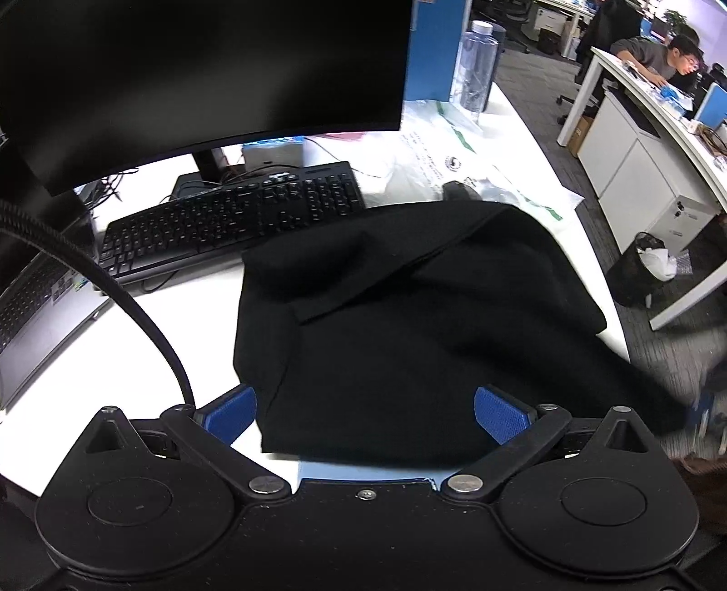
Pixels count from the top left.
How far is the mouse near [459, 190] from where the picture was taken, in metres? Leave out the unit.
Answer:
0.466
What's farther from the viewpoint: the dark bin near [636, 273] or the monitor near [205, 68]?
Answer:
dark bin
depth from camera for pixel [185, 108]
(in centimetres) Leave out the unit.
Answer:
32.2
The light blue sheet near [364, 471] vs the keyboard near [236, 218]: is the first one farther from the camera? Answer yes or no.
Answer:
No.
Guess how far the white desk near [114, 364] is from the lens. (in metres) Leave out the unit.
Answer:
0.362
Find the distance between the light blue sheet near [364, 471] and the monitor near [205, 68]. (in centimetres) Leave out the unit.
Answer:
47.7
